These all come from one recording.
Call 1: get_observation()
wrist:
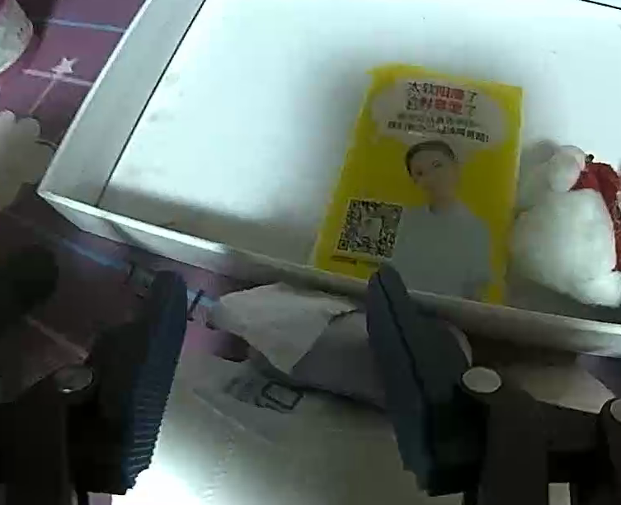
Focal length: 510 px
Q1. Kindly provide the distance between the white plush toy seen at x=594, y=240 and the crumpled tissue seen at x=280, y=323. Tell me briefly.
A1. About 0.105 m.

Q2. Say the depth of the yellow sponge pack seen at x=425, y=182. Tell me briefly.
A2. 0.179 m from the camera.

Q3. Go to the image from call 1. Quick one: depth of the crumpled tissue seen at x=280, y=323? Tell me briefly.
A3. 0.144 m.

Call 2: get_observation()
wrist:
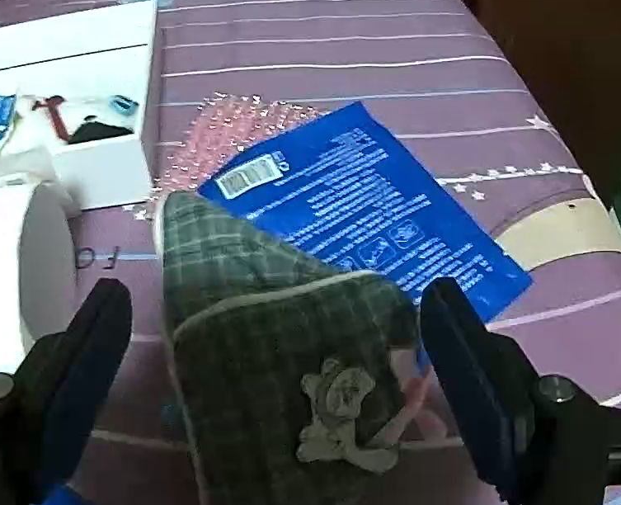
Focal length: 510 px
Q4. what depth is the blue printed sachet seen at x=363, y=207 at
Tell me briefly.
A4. Estimated at 0.223 m.

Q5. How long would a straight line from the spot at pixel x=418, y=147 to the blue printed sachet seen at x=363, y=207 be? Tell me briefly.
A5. I get 0.075 m.

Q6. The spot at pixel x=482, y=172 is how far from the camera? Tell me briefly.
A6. 0.261 m from the camera.

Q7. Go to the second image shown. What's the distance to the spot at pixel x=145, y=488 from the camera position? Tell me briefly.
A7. Maybe 0.154 m.

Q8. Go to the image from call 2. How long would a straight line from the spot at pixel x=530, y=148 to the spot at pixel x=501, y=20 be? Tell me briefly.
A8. About 0.439 m apart.

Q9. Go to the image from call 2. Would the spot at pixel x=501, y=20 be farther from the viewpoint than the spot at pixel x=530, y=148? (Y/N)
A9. Y

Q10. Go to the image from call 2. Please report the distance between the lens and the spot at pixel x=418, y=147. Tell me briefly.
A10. Roughly 0.276 m from the viewpoint.

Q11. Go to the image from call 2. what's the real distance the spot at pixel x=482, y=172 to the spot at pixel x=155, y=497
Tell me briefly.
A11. I'd say 0.219 m.

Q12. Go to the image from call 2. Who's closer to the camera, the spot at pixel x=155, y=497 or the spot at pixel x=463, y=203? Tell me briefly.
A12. The spot at pixel x=155, y=497 is closer to the camera.

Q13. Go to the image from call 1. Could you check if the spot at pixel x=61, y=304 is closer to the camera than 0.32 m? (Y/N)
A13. Y

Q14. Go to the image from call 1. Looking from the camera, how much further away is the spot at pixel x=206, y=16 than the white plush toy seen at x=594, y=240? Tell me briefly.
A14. Roughly 0.108 m farther from the camera.

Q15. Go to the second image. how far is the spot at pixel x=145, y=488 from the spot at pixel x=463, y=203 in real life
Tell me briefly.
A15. Around 0.191 m.

